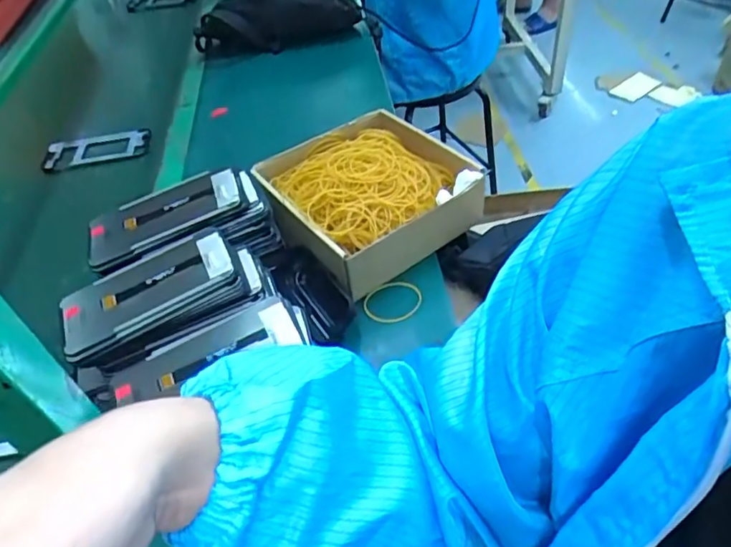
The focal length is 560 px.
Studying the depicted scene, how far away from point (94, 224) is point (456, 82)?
119.0 cm

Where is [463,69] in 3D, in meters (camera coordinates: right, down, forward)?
(0.261, -0.546, 1.487)

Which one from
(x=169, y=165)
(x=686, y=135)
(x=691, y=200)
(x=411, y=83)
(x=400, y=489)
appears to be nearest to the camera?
(x=691, y=200)

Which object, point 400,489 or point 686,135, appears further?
point 400,489

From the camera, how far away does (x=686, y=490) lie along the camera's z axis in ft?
0.669

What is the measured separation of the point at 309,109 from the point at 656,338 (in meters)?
0.923

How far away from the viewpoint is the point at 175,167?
3.070 ft

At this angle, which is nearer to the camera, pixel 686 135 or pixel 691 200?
pixel 691 200

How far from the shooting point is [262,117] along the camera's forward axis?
101.2 cm

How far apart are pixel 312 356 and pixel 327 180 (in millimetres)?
339

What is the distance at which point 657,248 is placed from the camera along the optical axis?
240 millimetres

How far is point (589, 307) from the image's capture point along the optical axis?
0.259 meters

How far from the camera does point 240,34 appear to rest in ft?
3.567

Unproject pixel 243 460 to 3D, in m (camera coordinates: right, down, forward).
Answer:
(-0.050, 0.077, 0.230)

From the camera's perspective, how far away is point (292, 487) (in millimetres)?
251

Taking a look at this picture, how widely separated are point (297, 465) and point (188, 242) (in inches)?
12.91

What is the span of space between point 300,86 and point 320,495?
0.835m

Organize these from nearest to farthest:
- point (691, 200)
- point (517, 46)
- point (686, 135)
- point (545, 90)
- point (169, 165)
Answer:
point (691, 200) → point (686, 135) → point (169, 165) → point (545, 90) → point (517, 46)

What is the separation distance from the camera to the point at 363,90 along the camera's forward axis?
1.120 meters

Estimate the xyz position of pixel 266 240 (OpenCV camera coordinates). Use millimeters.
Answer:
(-102, -34, 576)

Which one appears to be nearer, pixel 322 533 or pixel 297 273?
pixel 322 533

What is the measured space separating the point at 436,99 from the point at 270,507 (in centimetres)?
146.1

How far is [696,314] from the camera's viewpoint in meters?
0.205
